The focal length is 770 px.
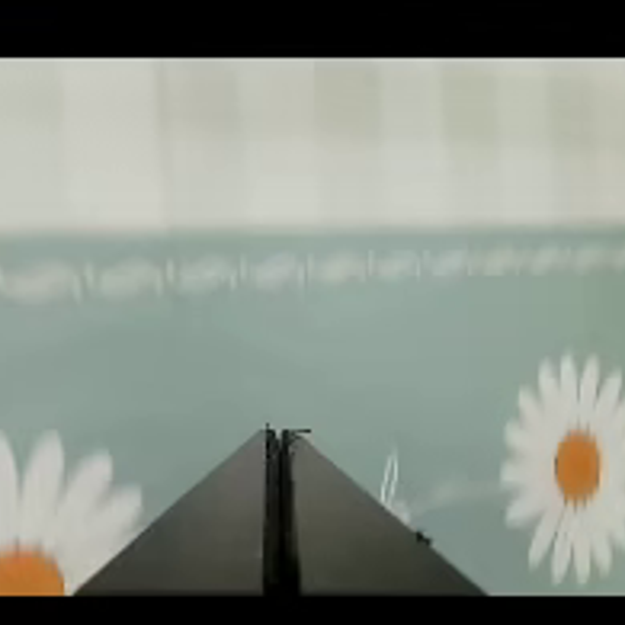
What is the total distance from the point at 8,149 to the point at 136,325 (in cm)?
8.4

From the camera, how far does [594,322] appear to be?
18.07 inches

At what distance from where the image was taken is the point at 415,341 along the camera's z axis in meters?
0.390

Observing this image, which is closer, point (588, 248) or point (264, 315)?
point (264, 315)

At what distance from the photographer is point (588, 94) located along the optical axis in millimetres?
464

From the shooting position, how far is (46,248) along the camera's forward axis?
0.983 ft

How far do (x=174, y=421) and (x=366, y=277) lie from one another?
0.390ft

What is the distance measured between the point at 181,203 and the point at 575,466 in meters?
0.273

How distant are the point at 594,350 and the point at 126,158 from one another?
29.3 centimetres

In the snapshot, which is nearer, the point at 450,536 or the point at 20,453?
the point at 20,453

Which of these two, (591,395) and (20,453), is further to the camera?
(591,395)

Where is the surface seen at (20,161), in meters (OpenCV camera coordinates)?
(-0.112, -0.058, 0.295)

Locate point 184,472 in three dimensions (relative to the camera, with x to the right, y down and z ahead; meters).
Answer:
(-0.054, 0.068, 0.323)

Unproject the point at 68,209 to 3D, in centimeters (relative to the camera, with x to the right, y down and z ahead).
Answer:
(-9.7, -4.1, 30.5)

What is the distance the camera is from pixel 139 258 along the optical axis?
1.046 ft

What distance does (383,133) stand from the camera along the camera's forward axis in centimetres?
38.5

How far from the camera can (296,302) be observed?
0.356 metres

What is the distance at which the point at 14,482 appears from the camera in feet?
0.947

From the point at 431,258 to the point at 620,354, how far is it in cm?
15.3

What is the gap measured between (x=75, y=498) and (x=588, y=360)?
11.87 inches

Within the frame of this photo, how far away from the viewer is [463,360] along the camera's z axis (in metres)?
0.406
